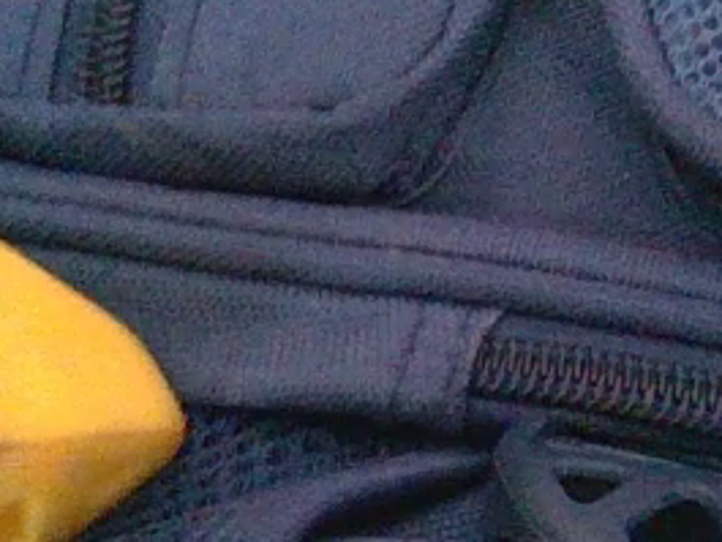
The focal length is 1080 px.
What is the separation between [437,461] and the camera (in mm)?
90

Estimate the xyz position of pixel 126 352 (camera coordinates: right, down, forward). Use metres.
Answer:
(-0.021, 0.007, 0.099)

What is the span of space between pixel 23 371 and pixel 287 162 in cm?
3.9

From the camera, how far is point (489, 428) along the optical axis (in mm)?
92

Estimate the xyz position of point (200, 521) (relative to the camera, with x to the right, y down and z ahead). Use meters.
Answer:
(-0.012, 0.020, 0.086)

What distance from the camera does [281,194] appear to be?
0.11 meters

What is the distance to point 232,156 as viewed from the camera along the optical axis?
0.12 m

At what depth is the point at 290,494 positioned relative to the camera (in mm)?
86

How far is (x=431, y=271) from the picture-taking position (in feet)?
0.33

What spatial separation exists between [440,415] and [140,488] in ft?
0.09

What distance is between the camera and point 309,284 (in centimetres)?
10.4

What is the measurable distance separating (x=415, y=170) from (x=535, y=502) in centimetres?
4.5

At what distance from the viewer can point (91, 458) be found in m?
0.09

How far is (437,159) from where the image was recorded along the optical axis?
0.11 meters

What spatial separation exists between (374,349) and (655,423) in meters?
0.03

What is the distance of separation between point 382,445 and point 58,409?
0.03 m

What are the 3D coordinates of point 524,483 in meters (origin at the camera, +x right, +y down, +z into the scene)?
(0.013, 0.016, 0.082)
